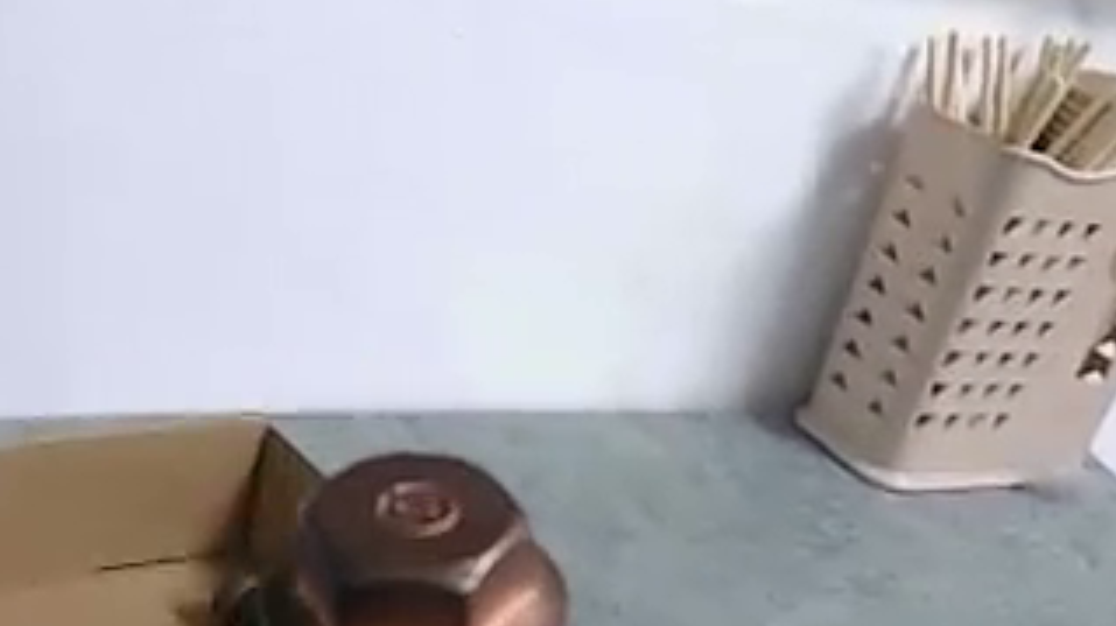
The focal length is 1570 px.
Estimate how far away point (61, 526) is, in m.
0.454
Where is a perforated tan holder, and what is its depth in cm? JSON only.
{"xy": [1012, 278], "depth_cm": 65.8}
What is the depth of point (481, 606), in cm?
11.5
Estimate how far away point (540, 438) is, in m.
0.656
